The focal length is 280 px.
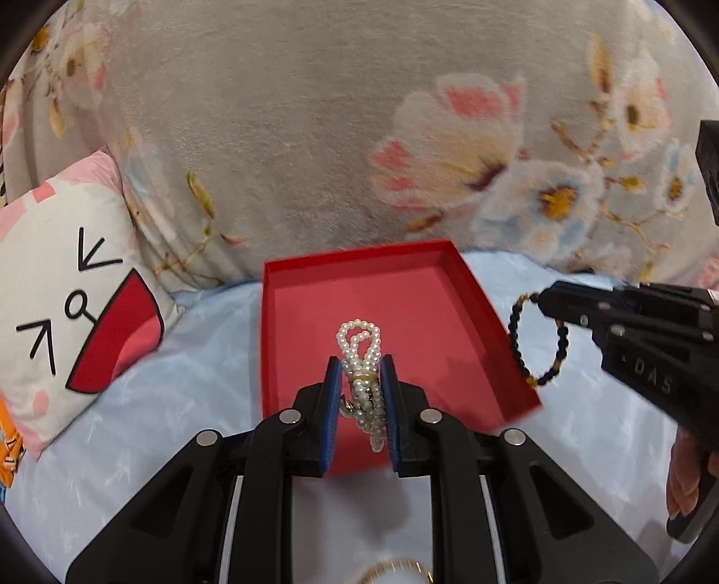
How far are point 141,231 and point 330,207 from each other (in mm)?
333

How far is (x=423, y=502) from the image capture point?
0.181 m

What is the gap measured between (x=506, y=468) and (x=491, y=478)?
0.034ft

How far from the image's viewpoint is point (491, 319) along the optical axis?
277 millimetres

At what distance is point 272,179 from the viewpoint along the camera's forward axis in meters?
0.295

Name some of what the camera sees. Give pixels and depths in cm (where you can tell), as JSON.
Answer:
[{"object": "bunched pearl strand", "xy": [360, 360]}, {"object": "red tray", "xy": [405, 256], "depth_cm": 35.7}]

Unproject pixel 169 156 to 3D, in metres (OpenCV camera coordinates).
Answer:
(-0.240, -0.170, 0.256)

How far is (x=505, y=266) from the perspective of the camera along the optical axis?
359mm

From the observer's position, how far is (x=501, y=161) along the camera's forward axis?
269 mm

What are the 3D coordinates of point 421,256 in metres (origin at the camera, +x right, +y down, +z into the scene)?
(0.082, -0.048, 0.363)

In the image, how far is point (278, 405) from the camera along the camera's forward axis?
24.9 centimetres

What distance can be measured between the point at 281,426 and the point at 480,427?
0.782ft

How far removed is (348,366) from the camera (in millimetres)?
124

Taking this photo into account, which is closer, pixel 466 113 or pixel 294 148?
pixel 466 113

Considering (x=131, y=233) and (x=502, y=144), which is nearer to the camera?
(x=502, y=144)

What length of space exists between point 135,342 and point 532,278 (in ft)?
1.831

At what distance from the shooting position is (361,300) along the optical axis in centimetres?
34.2

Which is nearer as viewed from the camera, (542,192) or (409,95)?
(409,95)
